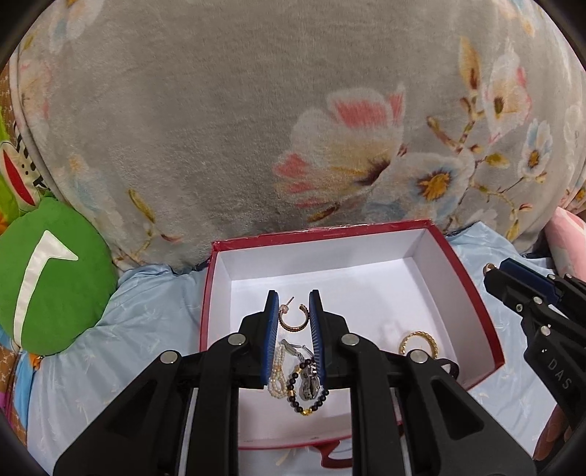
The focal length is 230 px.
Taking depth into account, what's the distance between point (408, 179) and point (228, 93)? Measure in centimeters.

28.0 centimeters

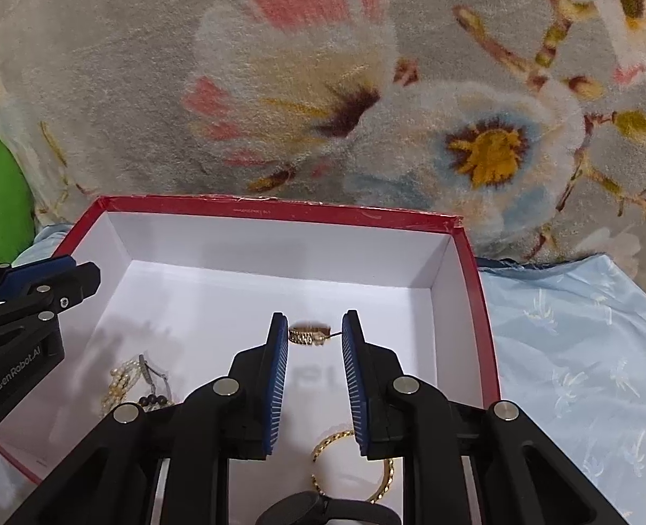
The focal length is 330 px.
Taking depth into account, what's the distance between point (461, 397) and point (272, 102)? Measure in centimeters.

25.2 centimeters

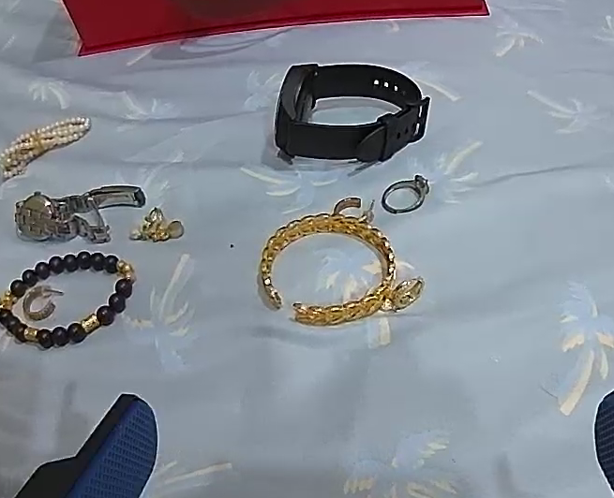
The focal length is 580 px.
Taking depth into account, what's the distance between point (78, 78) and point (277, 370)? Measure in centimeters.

29.9 centimeters

